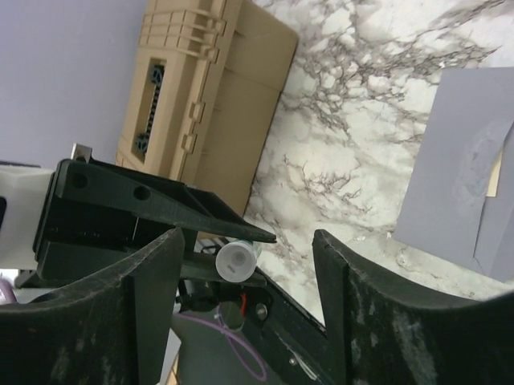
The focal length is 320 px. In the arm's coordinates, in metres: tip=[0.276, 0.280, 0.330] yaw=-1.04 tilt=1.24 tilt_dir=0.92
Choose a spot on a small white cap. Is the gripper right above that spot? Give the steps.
Small white cap: pixel (236, 258)
Spot straight below the gripper: (463, 244)
Error right in the image ~ -0.014 m
Error up in the image ~ -0.010 m
Image right, in the arm's axes = (cos(yaw), sin(yaw)) = (cos(-1.04), sin(-1.04)) = (0.506, -0.862)
Image up, in the arm's axes = (-sin(yaw), cos(yaw)) = (0.862, 0.506)
Move = error right * image right + error up * image up = -0.014 * (0.506, -0.862) + (-0.010) * (0.862, 0.506) = (-0.016, 0.007) m
Goal = tip + move = (0.276, 0.280) + (-0.016, 0.007) = (0.260, 0.287) m
Distance to move = sqrt((-0.016)**2 + 0.007**2) = 0.017 m
Lined up (within 0.02 m)? 0.017 < 0.02, so yes
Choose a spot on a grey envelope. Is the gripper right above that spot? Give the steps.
Grey envelope: pixel (471, 115)
Spot straight below the gripper: (463, 244)
Error right in the image ~ 0.028 m
Error up in the image ~ 0.143 m
Image right, in the arm's axes = (cos(yaw), sin(yaw)) = (cos(-1.04), sin(-1.04)) = (0.506, -0.862)
Image up, in the arm's axes = (-sin(yaw), cos(yaw)) = (0.862, 0.506)
Move = error right * image right + error up * image up = 0.028 * (0.506, -0.862) + 0.143 * (0.862, 0.506) = (0.137, 0.048) m
Goal = tip + move = (0.276, 0.280) + (0.137, 0.048) = (0.413, 0.328) m
Distance to move = sqrt(0.137**2 + 0.048**2) = 0.145 m
Lined up (within 0.02 m)? 0.145 >= 0.02, so no
